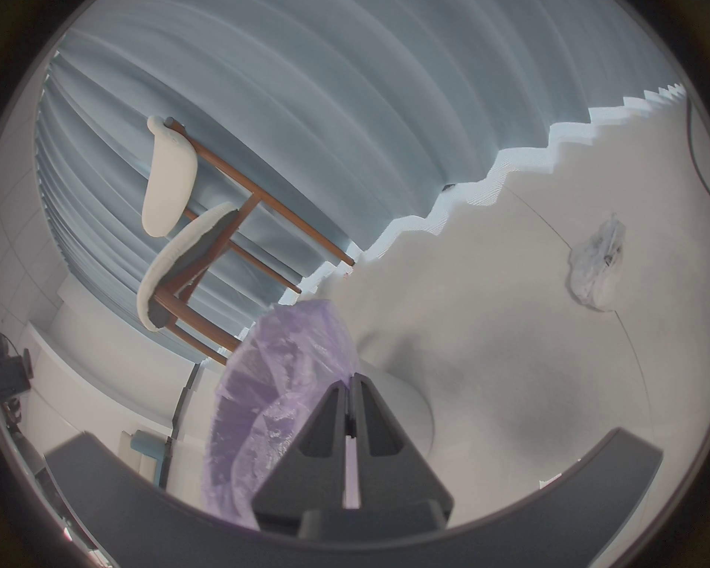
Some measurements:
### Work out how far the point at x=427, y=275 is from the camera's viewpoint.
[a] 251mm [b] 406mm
[b] 406mm

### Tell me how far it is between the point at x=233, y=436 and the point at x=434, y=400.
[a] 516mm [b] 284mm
[b] 284mm

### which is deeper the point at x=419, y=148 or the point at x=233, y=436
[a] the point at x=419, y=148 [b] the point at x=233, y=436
[a] the point at x=419, y=148

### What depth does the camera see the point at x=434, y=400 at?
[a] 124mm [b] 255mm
[b] 255mm

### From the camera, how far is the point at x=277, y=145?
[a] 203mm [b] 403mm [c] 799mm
[b] 403mm

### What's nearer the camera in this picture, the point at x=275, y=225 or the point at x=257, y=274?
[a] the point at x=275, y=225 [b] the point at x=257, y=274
[a] the point at x=275, y=225

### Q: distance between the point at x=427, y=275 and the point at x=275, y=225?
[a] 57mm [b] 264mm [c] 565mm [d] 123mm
[c] 565mm

